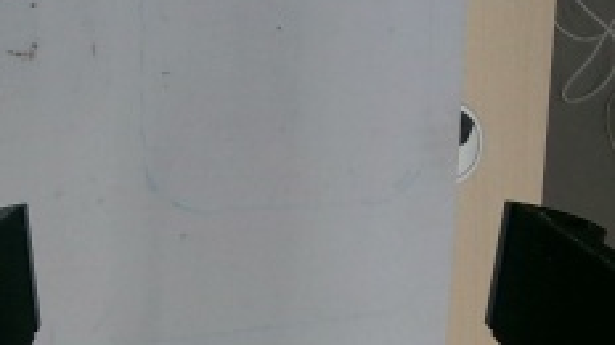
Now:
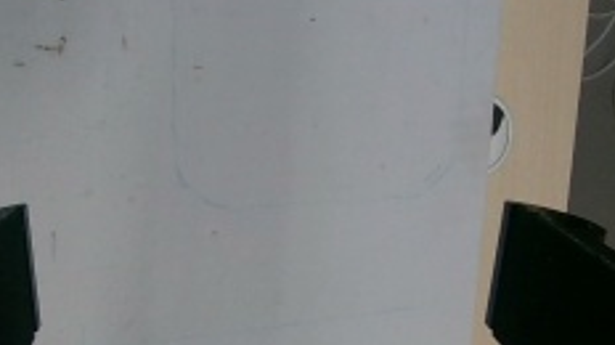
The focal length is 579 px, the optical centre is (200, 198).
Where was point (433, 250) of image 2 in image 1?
[404, 256]
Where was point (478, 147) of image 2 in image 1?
[447, 153]
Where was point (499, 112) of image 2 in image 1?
[468, 121]
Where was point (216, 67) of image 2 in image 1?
[184, 74]
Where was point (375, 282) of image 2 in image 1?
[346, 287]
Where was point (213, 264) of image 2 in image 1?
[183, 266]
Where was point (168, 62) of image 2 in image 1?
[137, 68]
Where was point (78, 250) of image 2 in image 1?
[48, 251]
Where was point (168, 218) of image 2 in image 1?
[137, 221]
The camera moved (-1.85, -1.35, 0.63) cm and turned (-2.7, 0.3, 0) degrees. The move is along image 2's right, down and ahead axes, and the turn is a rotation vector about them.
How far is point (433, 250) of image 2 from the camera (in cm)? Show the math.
Match in image 1: (404, 256)
Lens distortion: small
Corrected for the turn = (404, 256) rotated by (2.7, -0.3, 0) degrees = (400, 228)
Parallax in x = 400 - 433 = -33 px
Pixels from centre = 400 - 200 = 200 px
Depth = (focal length * move right - pixels from centre * move ahead) / parallax = (579 * (-1.85) - 200 * 0.63) / (-33) = (-1071.15 - 126) / (-33) = -1197.15 / (-33) = 36.3 cm
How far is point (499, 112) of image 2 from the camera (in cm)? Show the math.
Match in image 1: (468, 121)
Lens distortion: small
Corrected for the turn = (468, 121) rotated by (2.7, -0.3, 0) degrees = (466, 93)
Parallax in x = 466 - 499 = -33 px
Pixels from centre = 466 - 200 = 266 px
Depth = (focal length * move right - pixels from centre * move ahead) / parallax = (579 * (-1.85) - 266 * 0.63) / (-33) = (-1071.15 - 167.58) / (-33) = -1238.73 / (-33) = 37.5 cm
